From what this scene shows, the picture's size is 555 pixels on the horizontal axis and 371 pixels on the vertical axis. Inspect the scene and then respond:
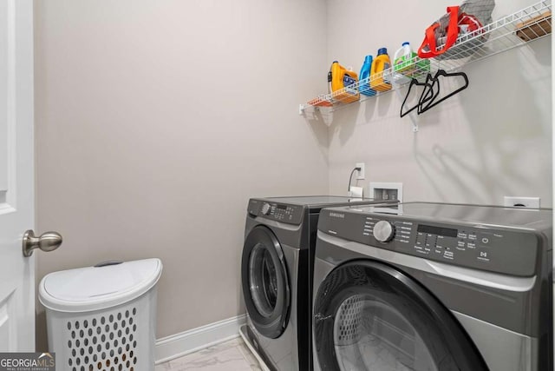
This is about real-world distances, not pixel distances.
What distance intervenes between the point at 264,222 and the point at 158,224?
0.63 m

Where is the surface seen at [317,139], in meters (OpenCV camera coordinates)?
(0.33, -0.37, 2.11)

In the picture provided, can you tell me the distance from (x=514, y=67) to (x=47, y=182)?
218 cm

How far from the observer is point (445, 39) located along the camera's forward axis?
110 cm

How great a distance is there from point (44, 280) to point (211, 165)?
959mm

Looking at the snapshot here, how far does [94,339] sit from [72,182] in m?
0.75

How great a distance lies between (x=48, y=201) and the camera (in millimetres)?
1240

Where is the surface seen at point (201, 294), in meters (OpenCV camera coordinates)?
(-0.48, 0.69, 1.64)

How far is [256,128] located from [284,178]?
0.43m

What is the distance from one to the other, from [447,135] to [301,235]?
3.09ft

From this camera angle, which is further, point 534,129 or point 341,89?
point 341,89

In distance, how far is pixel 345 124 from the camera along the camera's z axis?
1.99m

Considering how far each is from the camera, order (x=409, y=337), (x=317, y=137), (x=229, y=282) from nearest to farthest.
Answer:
(x=409, y=337)
(x=229, y=282)
(x=317, y=137)

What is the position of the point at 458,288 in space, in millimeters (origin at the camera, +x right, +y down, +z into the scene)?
(409, 233, 585)

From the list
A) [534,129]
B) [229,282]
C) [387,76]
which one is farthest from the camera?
[229,282]

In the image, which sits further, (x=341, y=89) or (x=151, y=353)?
(x=341, y=89)

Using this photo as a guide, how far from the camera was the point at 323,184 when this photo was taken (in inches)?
83.9

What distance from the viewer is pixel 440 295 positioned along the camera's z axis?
612 millimetres

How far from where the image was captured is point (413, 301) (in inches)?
25.7

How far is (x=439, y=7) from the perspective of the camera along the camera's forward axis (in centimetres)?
135

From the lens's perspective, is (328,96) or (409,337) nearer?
(409,337)

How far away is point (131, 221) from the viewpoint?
143 centimetres

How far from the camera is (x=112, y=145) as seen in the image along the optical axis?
4.56ft
